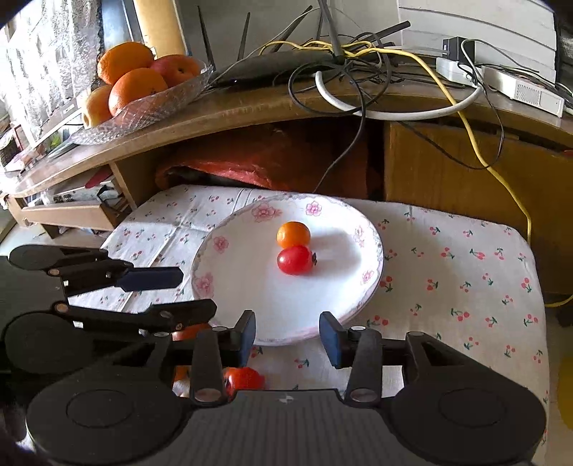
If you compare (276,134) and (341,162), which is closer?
(276,134)

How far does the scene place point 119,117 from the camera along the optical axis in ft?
0.792

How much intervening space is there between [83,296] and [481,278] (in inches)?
18.81

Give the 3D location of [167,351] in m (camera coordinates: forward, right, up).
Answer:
(0.074, -0.038, -0.032)

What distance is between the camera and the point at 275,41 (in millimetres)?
383

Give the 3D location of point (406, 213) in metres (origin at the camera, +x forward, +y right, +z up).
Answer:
(0.277, 0.133, 0.044)

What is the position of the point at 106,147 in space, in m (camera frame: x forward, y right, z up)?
(0.300, -0.267, 0.154)

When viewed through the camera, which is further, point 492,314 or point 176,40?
point 176,40

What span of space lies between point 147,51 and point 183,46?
11.6 cm

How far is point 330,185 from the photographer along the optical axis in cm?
39.2

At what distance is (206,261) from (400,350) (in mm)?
222

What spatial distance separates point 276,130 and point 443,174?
0.255 meters

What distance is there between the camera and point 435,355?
0.236 ft

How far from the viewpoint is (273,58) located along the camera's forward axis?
34.9 centimetres

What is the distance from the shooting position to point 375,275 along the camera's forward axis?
0.211 m

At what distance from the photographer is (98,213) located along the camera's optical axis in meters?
0.363

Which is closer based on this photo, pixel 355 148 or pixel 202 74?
pixel 202 74

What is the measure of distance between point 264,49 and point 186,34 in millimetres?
160

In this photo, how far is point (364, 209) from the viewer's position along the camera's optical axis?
0.969ft

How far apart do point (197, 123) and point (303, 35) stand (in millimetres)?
379

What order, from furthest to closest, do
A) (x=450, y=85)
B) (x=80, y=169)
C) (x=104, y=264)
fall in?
1. (x=80, y=169)
2. (x=450, y=85)
3. (x=104, y=264)

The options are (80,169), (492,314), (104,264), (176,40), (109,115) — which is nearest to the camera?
(104,264)

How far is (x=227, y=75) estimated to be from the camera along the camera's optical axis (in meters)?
0.336
